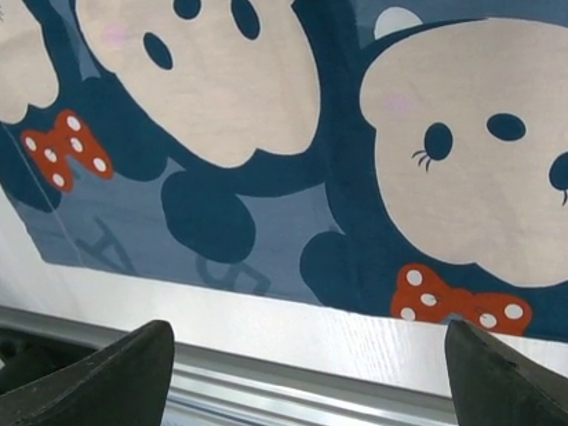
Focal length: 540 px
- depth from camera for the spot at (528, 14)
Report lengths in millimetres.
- 201 mm.
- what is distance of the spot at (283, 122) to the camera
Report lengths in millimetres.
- 282 mm.
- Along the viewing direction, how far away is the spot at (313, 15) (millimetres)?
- 240 mm.
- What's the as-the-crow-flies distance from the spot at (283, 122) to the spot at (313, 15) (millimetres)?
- 58 mm.
